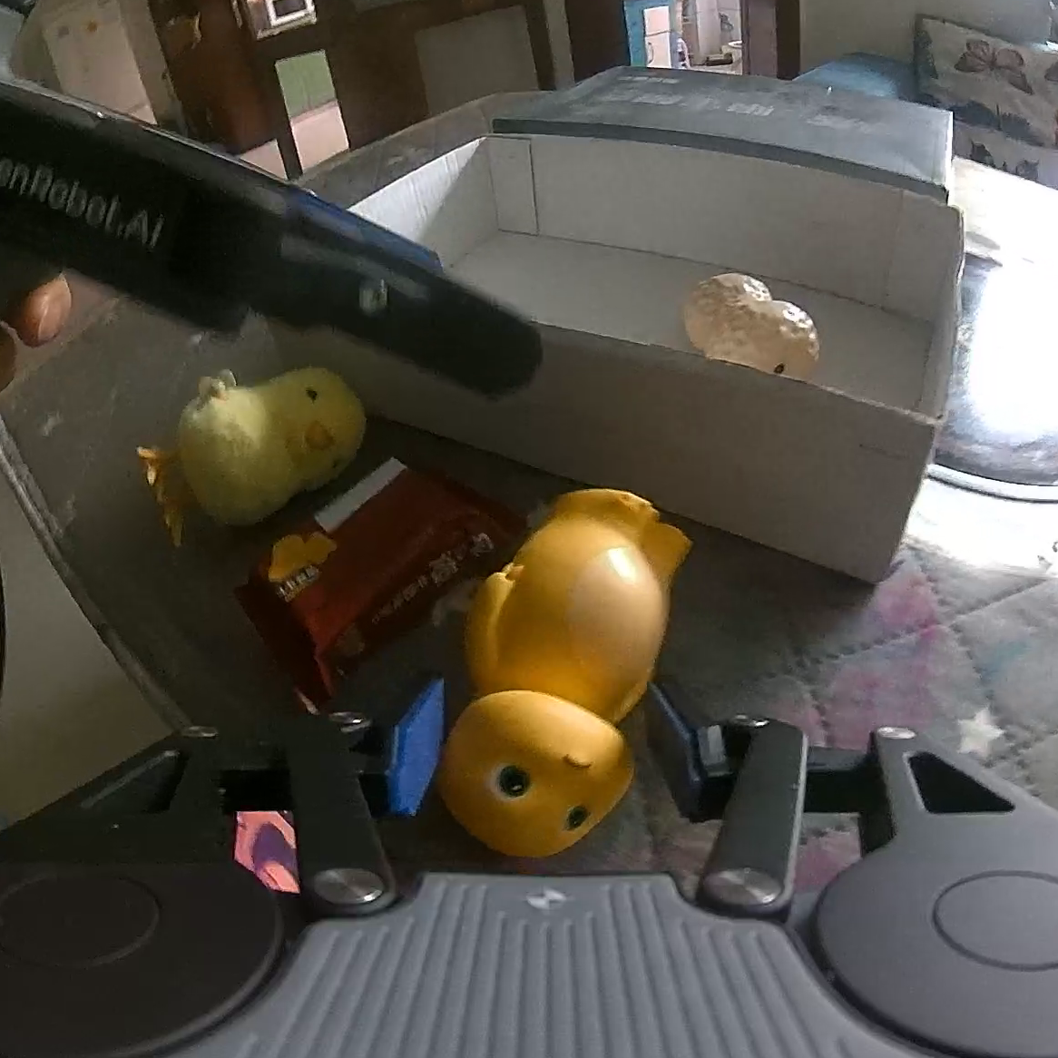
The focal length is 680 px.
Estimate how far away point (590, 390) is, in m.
0.209
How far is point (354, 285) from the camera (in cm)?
10.0
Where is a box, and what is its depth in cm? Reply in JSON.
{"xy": [592, 235], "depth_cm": 37.2}
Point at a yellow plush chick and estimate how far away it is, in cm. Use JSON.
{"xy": [573, 620], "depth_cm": 13.8}
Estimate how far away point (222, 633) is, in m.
0.225
